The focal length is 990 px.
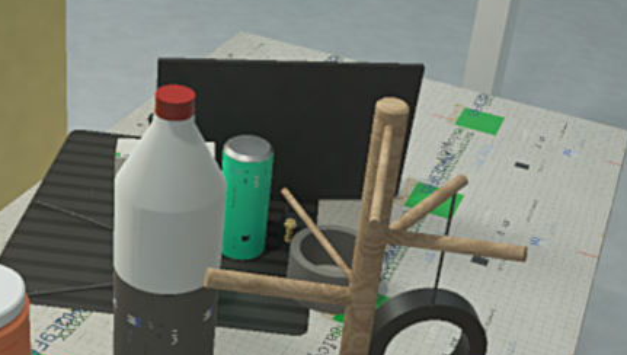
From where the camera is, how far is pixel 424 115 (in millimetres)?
1452

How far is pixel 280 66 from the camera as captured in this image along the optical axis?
109.3 cm

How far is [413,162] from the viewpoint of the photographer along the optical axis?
1.33 metres

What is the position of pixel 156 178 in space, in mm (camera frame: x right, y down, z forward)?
(-119, 1, 748)

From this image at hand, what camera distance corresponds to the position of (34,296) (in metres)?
1.01

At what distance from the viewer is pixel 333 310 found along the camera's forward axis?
1.03m

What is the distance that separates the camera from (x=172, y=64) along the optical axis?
107.0 cm

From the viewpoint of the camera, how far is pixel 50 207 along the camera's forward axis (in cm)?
114.2

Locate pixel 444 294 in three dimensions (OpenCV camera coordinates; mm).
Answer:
(113, 101, 860)

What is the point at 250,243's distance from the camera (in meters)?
1.08

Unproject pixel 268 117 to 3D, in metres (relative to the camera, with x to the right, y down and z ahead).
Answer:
(-0.052, -0.070, 1.133)

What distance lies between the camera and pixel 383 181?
595 mm

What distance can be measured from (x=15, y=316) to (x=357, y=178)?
499 millimetres
